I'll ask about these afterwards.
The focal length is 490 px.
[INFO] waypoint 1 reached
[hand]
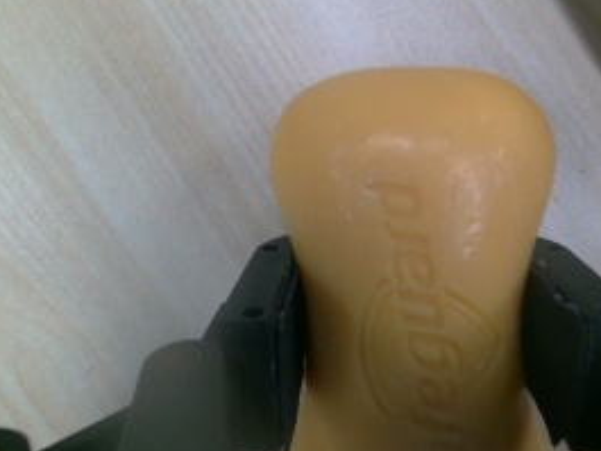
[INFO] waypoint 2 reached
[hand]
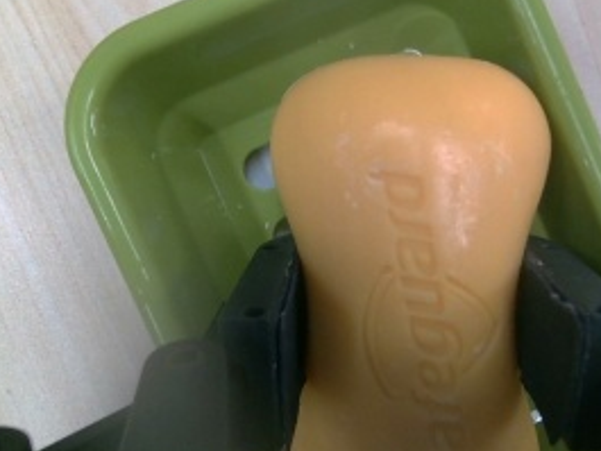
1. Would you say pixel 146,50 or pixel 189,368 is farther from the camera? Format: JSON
{"result": "pixel 146,50"}
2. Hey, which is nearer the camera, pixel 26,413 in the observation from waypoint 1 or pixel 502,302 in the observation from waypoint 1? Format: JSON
{"result": "pixel 502,302 in the observation from waypoint 1"}
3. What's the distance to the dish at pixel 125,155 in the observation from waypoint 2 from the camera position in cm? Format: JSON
{"result_cm": 9.9}
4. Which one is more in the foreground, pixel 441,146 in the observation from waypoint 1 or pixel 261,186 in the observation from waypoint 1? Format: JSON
{"result": "pixel 441,146 in the observation from waypoint 1"}
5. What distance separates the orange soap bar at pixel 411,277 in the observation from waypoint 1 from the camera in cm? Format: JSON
{"result_cm": 6.7}
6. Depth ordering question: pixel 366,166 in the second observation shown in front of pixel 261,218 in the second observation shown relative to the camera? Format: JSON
{"result": true}
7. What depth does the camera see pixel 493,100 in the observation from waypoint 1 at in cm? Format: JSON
{"result_cm": 6.9}
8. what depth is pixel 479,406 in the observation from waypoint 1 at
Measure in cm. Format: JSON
{"result_cm": 6.9}
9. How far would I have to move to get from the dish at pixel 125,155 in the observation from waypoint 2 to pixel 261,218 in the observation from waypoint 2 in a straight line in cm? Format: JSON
{"result_cm": 3.3}
